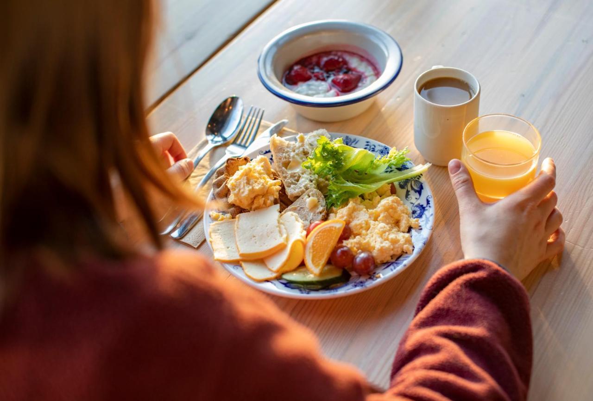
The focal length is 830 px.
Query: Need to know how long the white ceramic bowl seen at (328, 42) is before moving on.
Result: About 6.9 inches.
